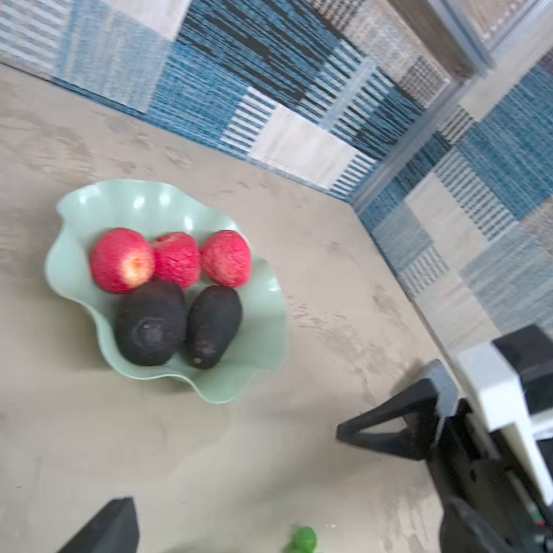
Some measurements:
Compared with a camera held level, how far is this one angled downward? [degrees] approximately 32 deg
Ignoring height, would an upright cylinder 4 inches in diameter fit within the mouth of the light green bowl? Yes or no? yes
